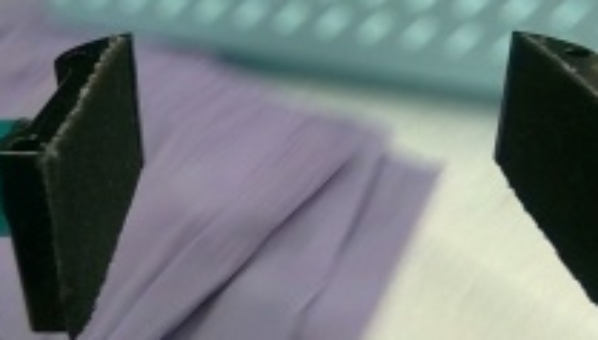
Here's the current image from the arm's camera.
What's the distance from my viewpoint to the spot at pixel [184, 312]? Tell me briefly.
Roughly 0.17m.
How far does the camera sit from the spot at pixel [175, 318]? Tell me briefly.
About 0.17m from the camera.
From this vantage point, how far off is the spot at pixel [539, 327]? Tell me briefly.
The camera is 0.18m from the spot at pixel [539, 327].
So how much further back is the spot at pixel [72, 15] than the spot at pixel [579, 84], then? Tell me briefly.
Around 0.17m, I think.
Camera-to-spot at pixel [310, 321] range? Tell me briefly.
Close to 0.19m.
